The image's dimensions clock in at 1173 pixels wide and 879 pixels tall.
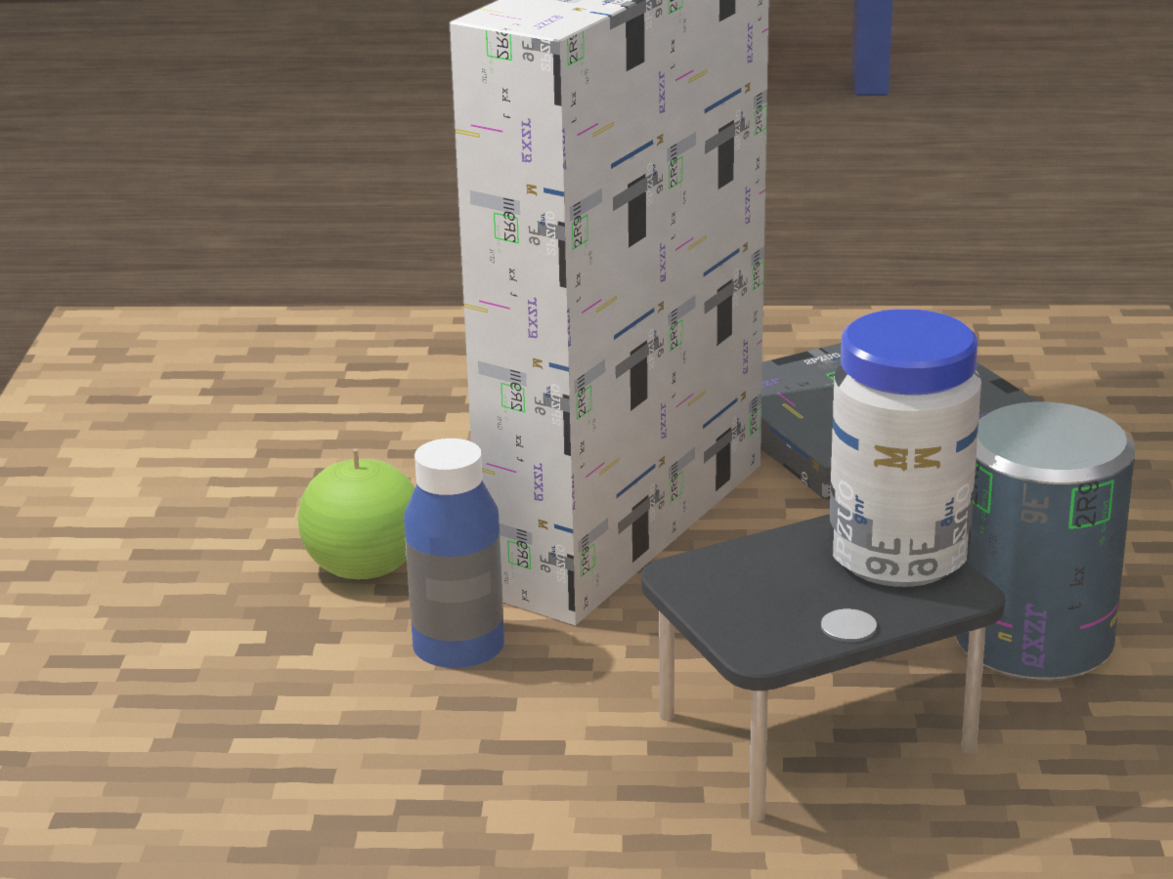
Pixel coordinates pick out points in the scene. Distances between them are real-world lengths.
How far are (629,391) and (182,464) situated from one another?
29.5 cm

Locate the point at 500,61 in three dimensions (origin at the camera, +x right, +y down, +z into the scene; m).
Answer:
(-0.037, -0.162, 0.950)

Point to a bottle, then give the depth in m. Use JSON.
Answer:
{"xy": [454, 558], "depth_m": 1.006}

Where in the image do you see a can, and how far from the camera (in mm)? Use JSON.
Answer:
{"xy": [1051, 536], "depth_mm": 974}

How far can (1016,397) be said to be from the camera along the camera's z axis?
1225mm

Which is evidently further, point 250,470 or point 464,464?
point 250,470

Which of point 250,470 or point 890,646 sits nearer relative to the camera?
point 890,646

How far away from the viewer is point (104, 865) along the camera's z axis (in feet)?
2.983

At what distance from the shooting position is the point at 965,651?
102.9 cm

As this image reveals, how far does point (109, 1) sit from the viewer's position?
4.204 m

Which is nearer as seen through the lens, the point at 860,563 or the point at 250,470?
the point at 860,563

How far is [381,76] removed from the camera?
12.371 ft

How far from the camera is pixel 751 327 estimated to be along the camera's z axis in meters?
1.152

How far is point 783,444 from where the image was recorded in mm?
1195

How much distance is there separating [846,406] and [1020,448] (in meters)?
0.109

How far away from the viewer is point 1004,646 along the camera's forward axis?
39.66 inches

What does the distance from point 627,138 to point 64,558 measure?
0.371 meters

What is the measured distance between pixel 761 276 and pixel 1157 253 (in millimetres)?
2005

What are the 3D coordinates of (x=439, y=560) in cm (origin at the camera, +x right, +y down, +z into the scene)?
(-6.7, 5.5, 100.8)
